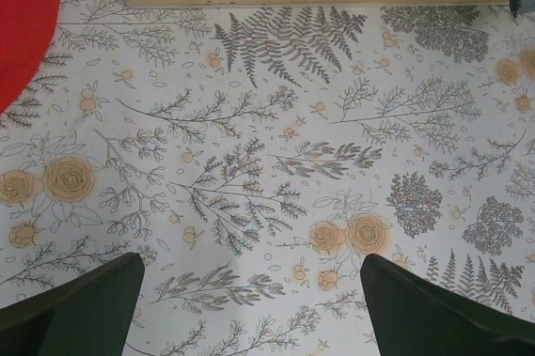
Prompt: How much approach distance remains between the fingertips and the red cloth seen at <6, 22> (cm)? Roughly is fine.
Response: Approx. 21 centimeters

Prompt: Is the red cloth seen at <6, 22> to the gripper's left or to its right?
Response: Left

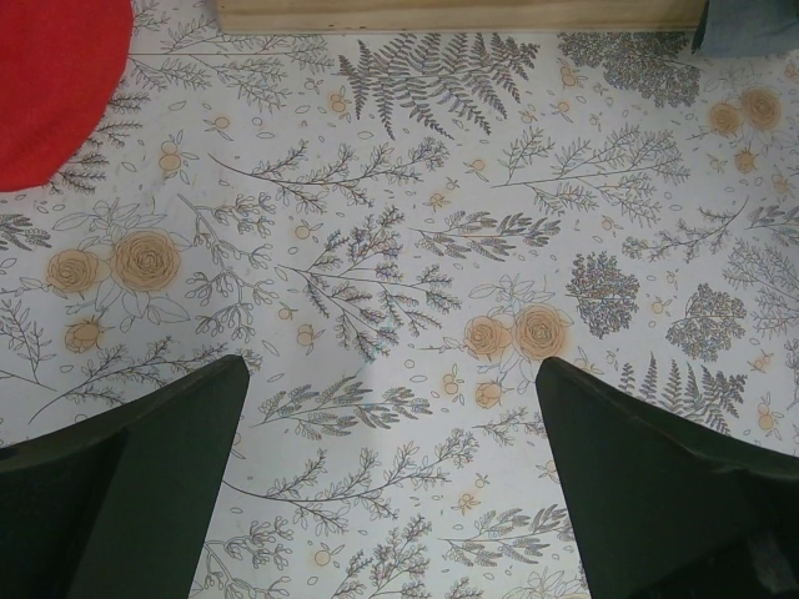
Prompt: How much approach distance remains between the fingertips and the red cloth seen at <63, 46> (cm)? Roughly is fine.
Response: Approx. 21 centimeters

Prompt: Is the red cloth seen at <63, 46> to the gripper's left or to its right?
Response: Left

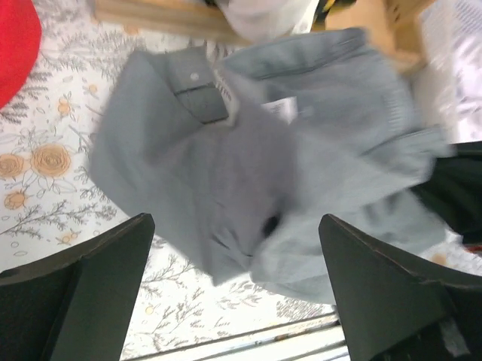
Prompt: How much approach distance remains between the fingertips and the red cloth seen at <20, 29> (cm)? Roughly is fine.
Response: Approx. 26 centimeters

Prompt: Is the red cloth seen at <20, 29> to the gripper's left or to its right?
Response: Left

